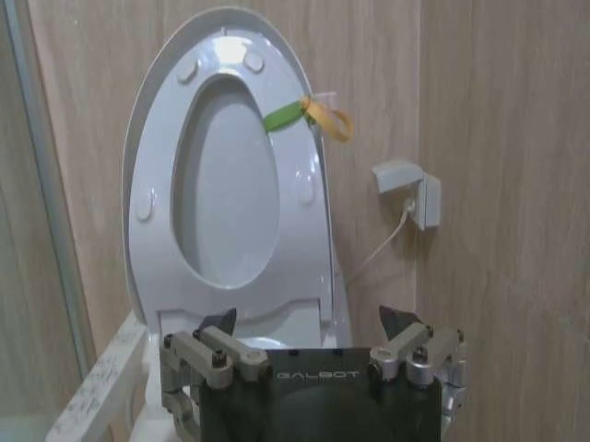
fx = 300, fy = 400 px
Please report the distance between the lens and the lid near 231,176. Use centimeters. No need to be exact. Tell me briefly.
Around 61cm.
Quick one: depth of pixel 220,101 (centimeters)? No need to be exact. Answer in a sentence.
Its depth is about 59cm.
What depth does the camera see pixel 19,229 at (centimeters)? No need to be exact. Answer in a sentence.
I'd estimate 85cm.
how far is it the strap near 308,114 to the lid near 231,176
Use centimeters. No need to be exact. Tell me briefly.
Somewhere around 19cm.
Checking: how far is the strap near 308,114 from my camera right now (centimeters)? No need to be exact. Tell me briefly.
Maybe 52cm.
How far away does pixel 484,99 sit from the point where this was shot (centimeters)? No need to be exact. Answer in a sentence.
The camera is 56cm from pixel 484,99.
How far back from the lens is pixel 336,133 (centimeters)? No need to be exact. Tell me briefly.
51cm from the camera.
